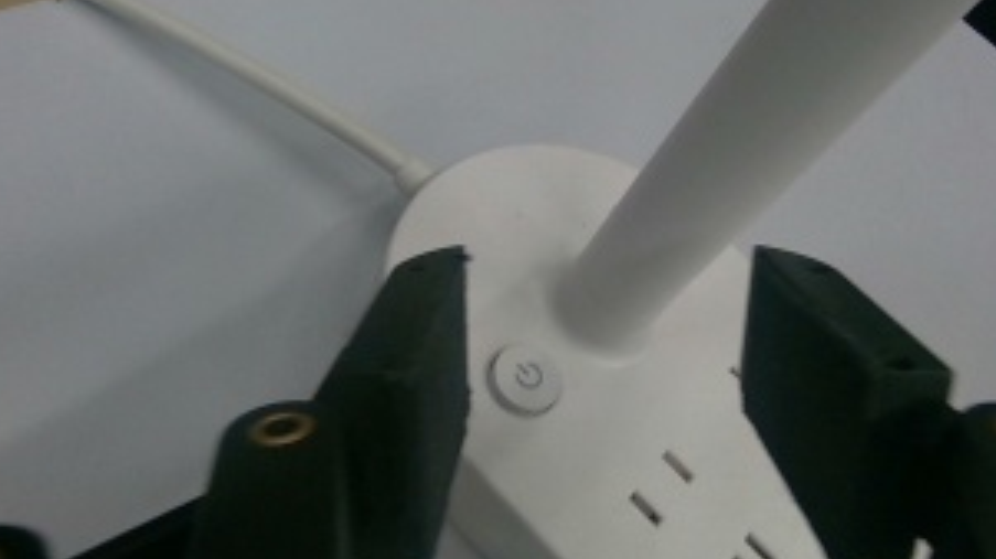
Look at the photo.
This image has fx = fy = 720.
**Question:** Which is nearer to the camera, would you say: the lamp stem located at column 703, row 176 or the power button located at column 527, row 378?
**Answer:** The lamp stem.

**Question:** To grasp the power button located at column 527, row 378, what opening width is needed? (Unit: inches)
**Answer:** Approximately 0.6 inches.

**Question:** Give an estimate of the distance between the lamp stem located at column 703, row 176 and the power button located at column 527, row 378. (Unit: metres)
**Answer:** Approximately 0.058 metres.

